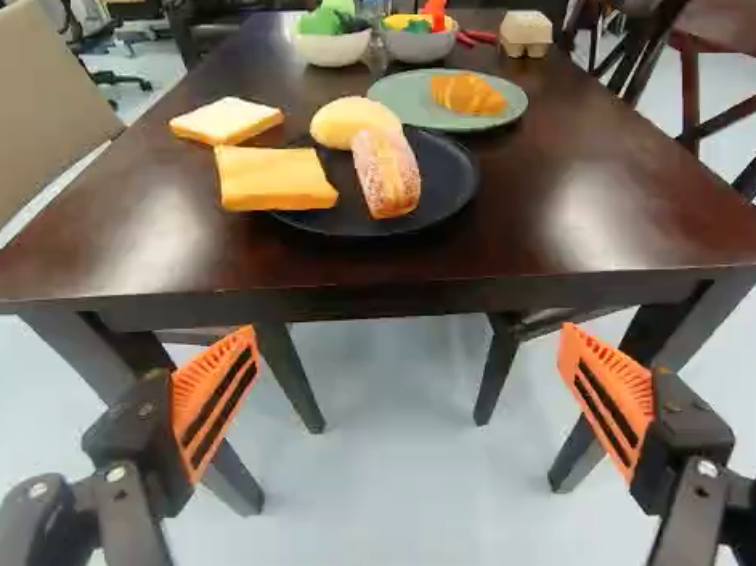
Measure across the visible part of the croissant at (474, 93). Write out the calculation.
Real size: about 10.4 cm
Edge pixels: (432, 93), (499, 93)
Size in pixels = 499 - 432 = 67 px
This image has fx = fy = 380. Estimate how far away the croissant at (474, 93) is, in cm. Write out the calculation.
Distance = focal length * real size / size in pixels = 380 * 10.4 / 67 = 59.0 cm
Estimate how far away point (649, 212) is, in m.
0.402
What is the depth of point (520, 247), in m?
0.363
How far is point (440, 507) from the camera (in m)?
0.777
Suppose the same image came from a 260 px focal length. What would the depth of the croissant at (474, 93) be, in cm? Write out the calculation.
Distance = focal length * real size / size in pixels = 260 * 10.4 / 67 = 40.4 cm
